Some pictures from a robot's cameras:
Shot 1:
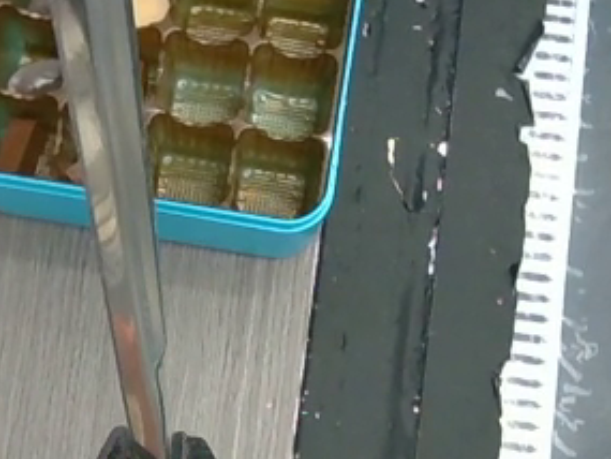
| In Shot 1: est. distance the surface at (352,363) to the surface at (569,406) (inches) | 4 |
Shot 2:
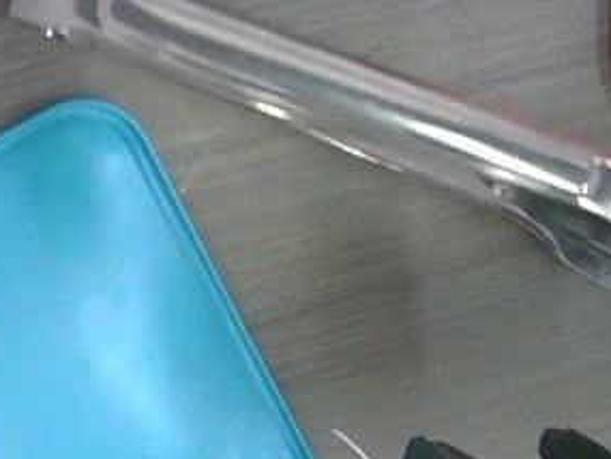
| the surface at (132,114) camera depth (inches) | 11 |
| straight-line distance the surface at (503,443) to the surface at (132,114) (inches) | 8 |
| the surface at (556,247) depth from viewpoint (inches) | 14 |
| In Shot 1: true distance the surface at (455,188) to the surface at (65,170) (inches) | 8 |
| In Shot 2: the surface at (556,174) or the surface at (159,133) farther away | surface at (556,174) |
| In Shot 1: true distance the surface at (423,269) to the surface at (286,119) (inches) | 4 |
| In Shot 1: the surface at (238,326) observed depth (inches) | 17 |
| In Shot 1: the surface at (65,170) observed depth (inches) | 17 |
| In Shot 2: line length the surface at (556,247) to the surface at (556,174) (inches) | 1 |
